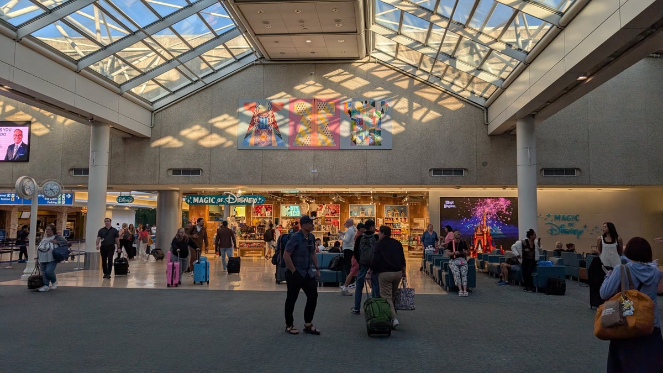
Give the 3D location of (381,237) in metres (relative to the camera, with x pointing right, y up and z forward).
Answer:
(0.77, -0.78, 7.43)

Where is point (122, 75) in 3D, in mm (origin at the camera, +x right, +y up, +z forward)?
(-7056, 3728, 16297)

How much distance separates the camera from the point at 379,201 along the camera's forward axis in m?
22.3

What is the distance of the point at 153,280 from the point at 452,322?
335 inches

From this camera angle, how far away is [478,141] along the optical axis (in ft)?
59.7

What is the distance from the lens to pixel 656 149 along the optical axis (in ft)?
57.5

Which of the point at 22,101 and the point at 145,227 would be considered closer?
the point at 22,101

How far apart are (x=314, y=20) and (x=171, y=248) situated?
8.02 meters

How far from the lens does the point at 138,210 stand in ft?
128

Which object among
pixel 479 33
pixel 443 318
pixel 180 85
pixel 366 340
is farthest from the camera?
pixel 180 85

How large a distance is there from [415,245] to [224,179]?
9010mm

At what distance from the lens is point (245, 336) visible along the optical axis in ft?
21.0

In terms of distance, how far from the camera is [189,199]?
63.6 ft

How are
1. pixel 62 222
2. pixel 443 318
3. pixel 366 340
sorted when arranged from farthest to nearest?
pixel 62 222 > pixel 443 318 > pixel 366 340

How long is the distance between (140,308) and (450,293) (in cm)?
654

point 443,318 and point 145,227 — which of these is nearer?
point 443,318

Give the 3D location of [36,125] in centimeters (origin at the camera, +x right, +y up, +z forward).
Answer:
(-1189, 247, 1945)

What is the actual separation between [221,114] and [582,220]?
1535 centimetres

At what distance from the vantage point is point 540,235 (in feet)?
65.4

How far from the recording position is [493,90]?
16.7 meters

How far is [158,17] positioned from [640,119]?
664 inches

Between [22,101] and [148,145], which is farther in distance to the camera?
[148,145]

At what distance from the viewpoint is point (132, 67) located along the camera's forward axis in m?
15.9
